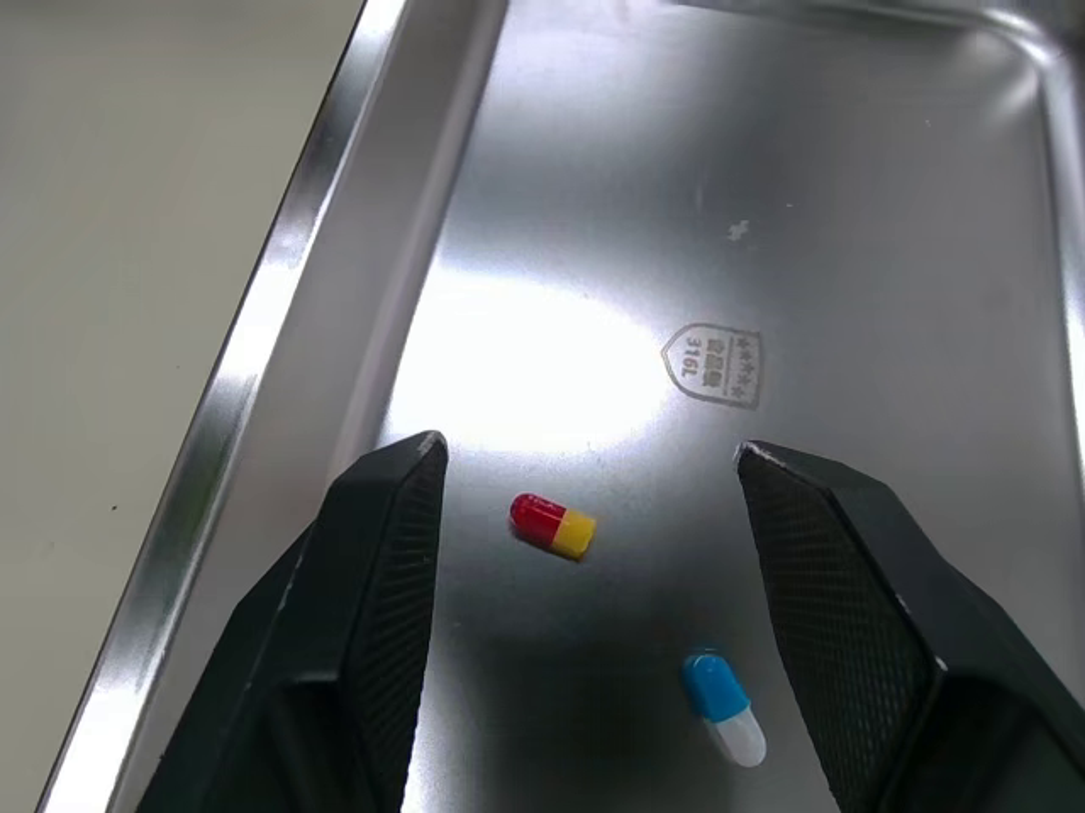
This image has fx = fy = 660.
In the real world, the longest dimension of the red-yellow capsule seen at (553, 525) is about 1.8 centimeters.
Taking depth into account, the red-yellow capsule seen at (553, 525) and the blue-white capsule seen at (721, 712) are 4.8 centimeters apart.
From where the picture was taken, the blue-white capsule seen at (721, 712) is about 12.6 centimeters away.
